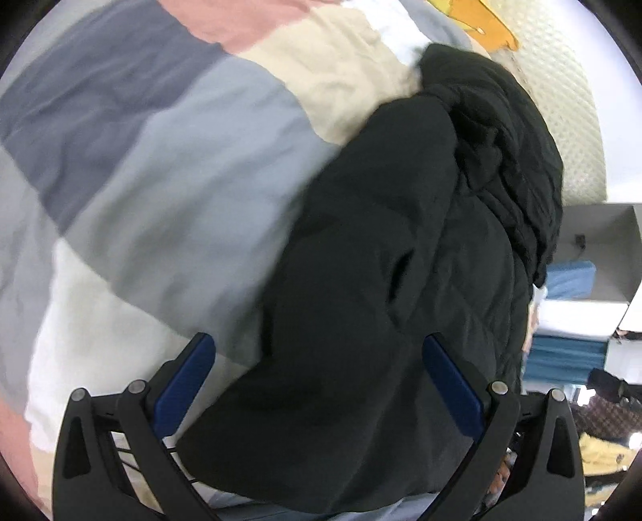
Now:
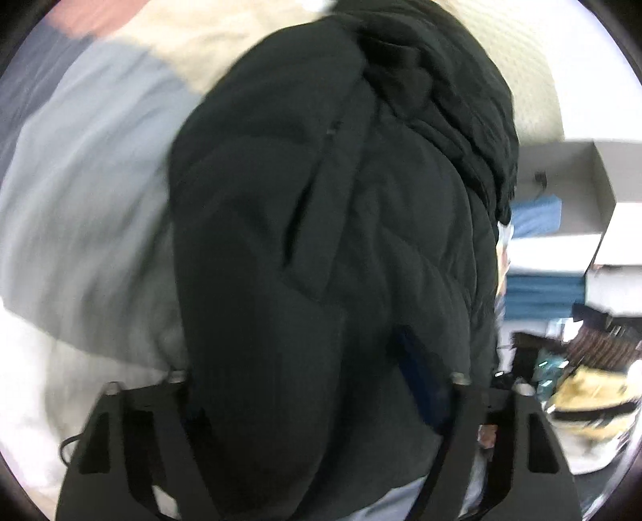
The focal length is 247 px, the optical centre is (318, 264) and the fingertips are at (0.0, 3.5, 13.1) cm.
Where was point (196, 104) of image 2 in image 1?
[329, 155]
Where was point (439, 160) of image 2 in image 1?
[498, 228]
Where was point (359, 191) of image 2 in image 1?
[441, 254]
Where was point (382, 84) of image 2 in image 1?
[465, 158]
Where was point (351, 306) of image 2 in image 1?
[418, 338]
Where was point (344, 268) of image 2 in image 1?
[420, 310]
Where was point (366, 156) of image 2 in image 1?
[447, 223]
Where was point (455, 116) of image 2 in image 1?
[514, 190]
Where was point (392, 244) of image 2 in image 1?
[455, 298]
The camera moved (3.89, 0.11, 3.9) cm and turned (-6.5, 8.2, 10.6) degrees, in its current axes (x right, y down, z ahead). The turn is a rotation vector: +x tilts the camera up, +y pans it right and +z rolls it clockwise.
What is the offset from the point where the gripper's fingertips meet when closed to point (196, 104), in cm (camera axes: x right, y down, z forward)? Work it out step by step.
Match in image 1: (329, 155)
Lens distortion: too large to triangulate
Depth ~ 11.2 cm
Right of the camera ~ -7.3 cm
Down from the camera ~ -9.6 cm
From the fingertips = (right, down, depth) - fingertips = (-7.3, -9.6, 11.2) - (0.0, 3.5, 13.1) = (-7.3, -13.1, -1.9) cm
Would the fingertips close on that exact spot? no
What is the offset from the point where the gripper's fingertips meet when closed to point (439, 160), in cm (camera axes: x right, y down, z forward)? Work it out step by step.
Match in image 1: (498, 228)
Lens distortion: too large to triangulate
Depth ~ 19.7 cm
Right of the camera ~ 11.5 cm
Down from the camera ~ -9.8 cm
From the fingertips = (right, down, depth) - fingertips = (11.5, -9.8, 19.7) - (0.0, 3.5, 13.1) = (11.5, -13.3, 6.6) cm
Would the fingertips close on that exact spot? no
